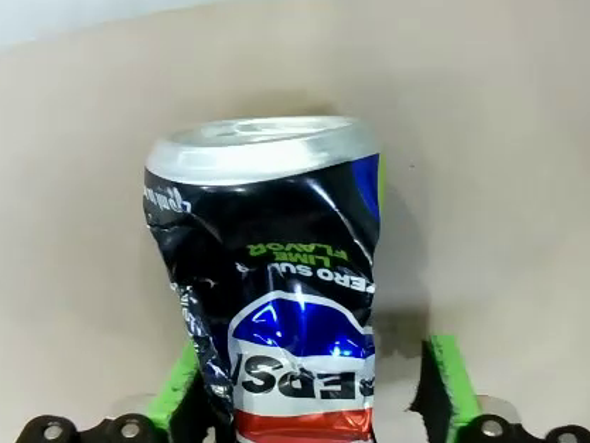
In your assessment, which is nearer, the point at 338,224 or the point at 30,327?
the point at 338,224

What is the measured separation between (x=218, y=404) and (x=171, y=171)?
56mm

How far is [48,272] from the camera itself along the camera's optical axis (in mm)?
142

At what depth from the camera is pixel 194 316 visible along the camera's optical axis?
0.111 meters

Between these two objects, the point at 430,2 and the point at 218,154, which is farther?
the point at 430,2

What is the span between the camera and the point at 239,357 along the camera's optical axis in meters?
0.111

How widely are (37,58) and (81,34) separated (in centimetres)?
1.4

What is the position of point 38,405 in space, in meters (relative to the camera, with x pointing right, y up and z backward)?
(-0.088, -0.063, -0.154)

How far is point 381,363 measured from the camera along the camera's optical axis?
6.32 inches

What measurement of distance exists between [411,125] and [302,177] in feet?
0.181

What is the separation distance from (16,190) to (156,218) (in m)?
0.060

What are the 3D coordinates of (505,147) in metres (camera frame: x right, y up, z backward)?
(0.063, 0.022, -0.144)

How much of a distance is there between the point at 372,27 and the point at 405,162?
3.9 centimetres

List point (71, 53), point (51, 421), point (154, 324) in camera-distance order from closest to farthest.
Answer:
point (51, 421), point (71, 53), point (154, 324)

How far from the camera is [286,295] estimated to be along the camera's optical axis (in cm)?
10.6

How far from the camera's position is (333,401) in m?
0.112

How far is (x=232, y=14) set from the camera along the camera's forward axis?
128mm

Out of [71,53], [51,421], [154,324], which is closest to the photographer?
[51,421]

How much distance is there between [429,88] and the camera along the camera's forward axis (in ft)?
0.452

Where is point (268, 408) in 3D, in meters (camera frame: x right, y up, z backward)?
(-0.006, -0.043, -0.113)

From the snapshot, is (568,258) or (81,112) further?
(568,258)

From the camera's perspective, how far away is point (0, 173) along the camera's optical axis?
0.133 metres
